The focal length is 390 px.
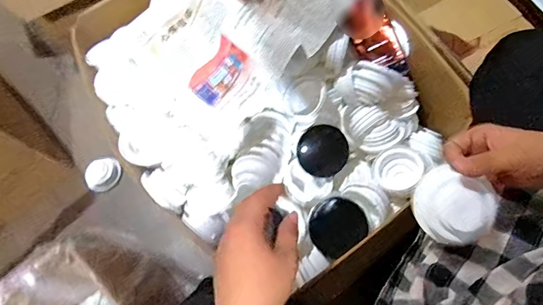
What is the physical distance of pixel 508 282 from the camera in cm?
40.5

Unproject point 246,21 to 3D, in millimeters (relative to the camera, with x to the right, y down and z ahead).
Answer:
(-38, -210, 603)

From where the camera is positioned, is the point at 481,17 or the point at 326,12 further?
the point at 481,17

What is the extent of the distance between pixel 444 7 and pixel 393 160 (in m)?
0.897

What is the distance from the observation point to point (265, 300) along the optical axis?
330 millimetres

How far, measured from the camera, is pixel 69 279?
1.962ft

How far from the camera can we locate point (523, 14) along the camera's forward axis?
1.034m

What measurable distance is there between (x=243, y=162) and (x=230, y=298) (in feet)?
1.041

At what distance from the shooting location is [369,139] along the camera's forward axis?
658 mm

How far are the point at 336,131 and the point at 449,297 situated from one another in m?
0.320

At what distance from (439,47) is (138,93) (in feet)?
1.878

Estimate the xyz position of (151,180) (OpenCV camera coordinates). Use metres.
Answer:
(-0.179, 0.039, 0.614)

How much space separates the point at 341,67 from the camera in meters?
0.654

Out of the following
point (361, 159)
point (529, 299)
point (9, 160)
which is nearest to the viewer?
point (529, 299)

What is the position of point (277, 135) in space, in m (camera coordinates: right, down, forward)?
(0.013, -0.030, 0.654)

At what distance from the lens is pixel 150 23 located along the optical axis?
2.163ft

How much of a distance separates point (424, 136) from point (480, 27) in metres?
0.756

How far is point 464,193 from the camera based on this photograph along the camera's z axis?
0.365 metres

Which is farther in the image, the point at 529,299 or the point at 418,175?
the point at 418,175

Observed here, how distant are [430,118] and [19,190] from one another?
919mm

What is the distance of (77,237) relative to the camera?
0.612 metres

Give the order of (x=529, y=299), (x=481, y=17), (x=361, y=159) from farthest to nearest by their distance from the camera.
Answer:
(x=481, y=17), (x=361, y=159), (x=529, y=299)

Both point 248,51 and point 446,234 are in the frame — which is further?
point 248,51
